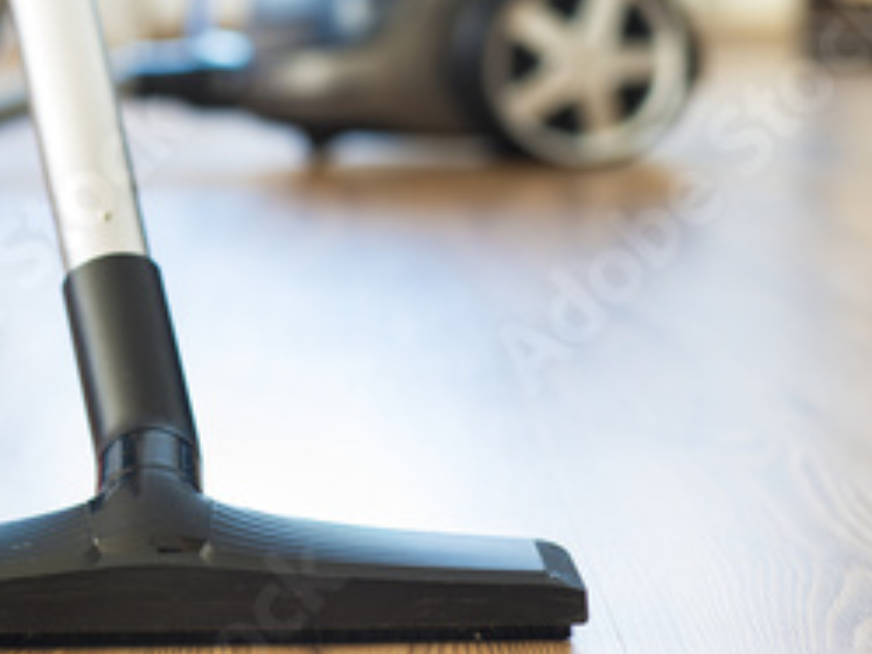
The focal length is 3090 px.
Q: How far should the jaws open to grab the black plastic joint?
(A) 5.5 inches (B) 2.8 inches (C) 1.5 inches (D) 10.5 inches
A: (C)
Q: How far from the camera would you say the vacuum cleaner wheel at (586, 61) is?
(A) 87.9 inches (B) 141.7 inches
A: (A)
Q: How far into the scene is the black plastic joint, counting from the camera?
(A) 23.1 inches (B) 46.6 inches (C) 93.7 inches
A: (B)
